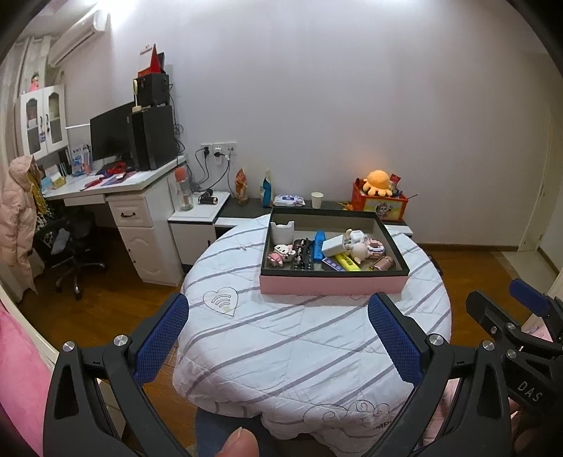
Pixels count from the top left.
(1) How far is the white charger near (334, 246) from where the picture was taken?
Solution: 45 cm
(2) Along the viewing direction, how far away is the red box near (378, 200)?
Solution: 117 cm
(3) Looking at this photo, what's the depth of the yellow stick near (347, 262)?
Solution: 43 cm
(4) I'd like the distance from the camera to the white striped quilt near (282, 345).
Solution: 30 cm
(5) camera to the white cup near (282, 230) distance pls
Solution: 48 cm
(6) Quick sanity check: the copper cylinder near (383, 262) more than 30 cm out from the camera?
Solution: yes
